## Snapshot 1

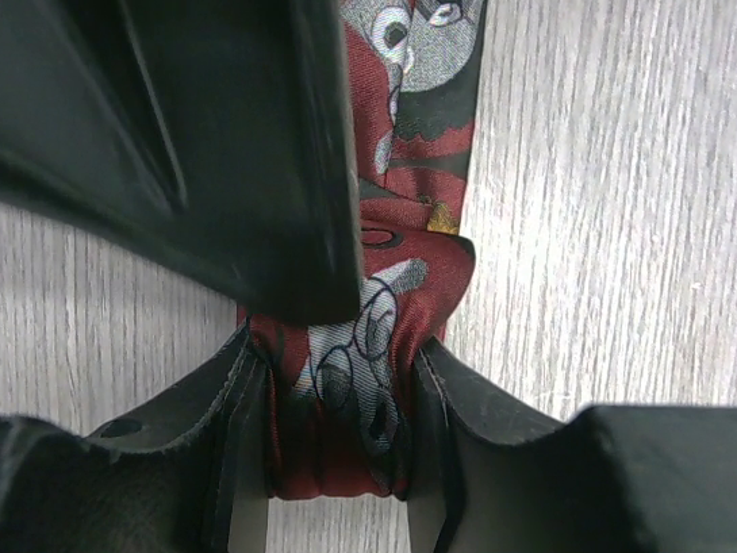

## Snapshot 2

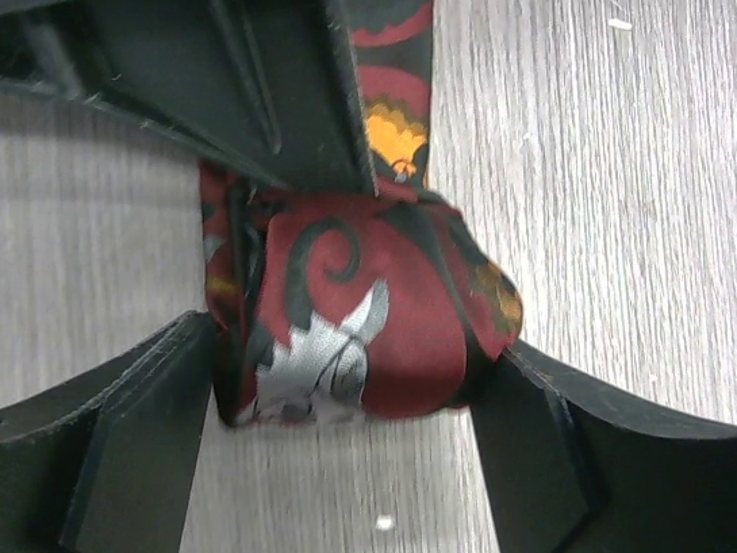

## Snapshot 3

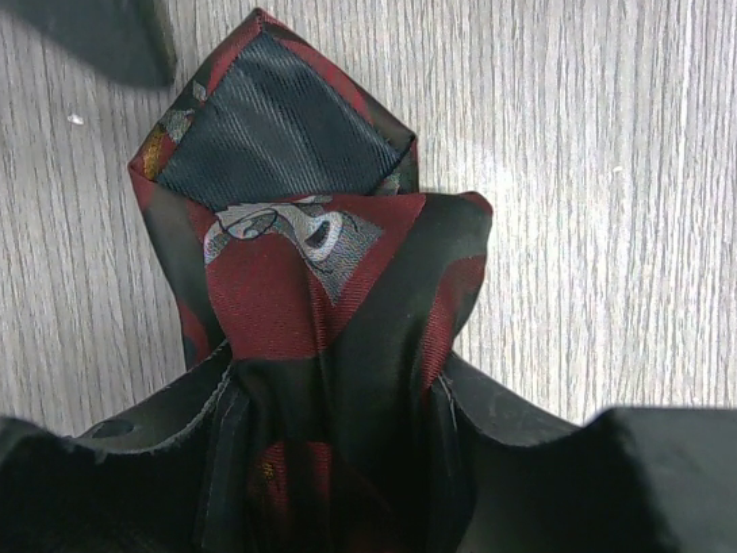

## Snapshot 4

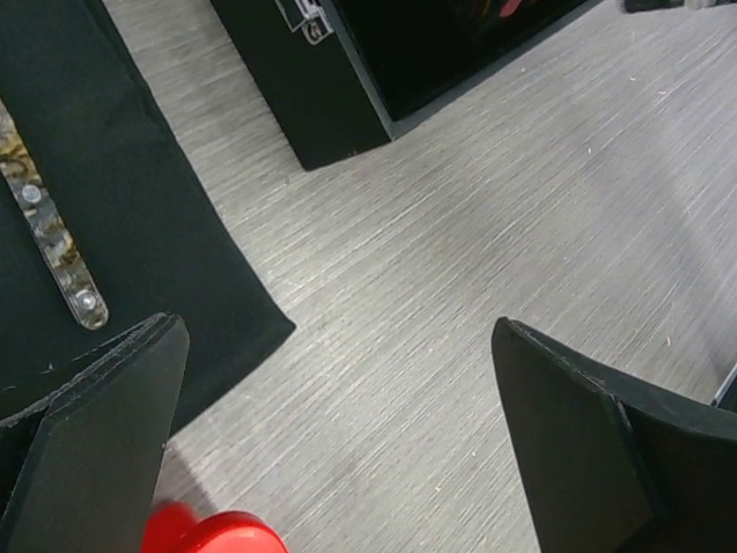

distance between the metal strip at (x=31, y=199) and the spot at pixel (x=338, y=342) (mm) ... 161
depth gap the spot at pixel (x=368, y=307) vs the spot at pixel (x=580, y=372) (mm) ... 202
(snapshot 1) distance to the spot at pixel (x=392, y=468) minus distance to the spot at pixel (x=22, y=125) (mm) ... 62
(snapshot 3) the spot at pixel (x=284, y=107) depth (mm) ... 141
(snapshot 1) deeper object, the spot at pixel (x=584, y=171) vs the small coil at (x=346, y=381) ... spot at pixel (x=584, y=171)
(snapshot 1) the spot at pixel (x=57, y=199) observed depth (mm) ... 65
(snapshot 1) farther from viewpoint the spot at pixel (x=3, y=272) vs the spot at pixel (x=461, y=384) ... spot at pixel (x=3, y=272)
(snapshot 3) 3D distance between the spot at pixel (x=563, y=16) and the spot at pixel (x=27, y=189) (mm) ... 161
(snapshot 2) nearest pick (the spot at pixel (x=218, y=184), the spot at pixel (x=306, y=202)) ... spot at pixel (x=306, y=202)
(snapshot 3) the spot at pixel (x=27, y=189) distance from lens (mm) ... 149
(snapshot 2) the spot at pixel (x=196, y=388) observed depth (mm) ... 129
